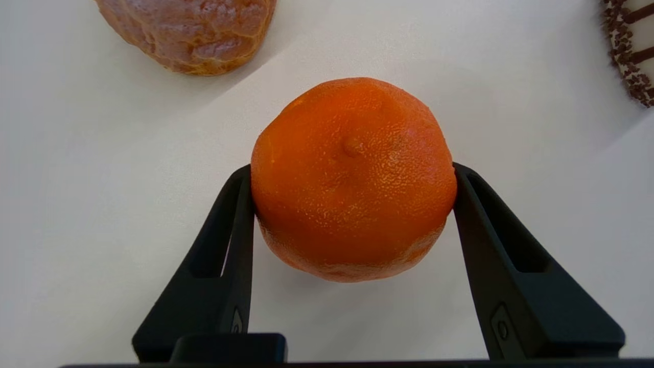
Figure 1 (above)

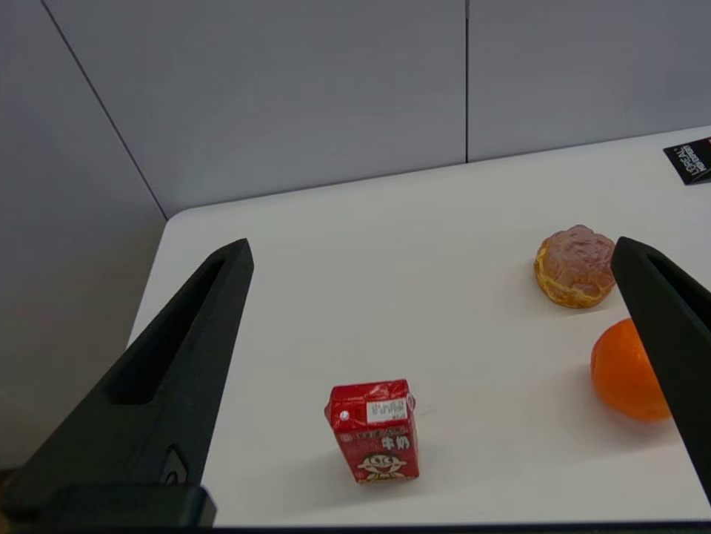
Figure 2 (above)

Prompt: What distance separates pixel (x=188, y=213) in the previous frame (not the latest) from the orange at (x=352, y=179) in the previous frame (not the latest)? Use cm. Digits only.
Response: 11.2

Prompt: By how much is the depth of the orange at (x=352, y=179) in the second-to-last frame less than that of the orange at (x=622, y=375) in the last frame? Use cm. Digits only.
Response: 22.5

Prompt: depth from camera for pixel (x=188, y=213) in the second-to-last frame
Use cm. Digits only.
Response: 16.7

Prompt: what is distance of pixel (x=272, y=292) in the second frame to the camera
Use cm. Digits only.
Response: 50.9

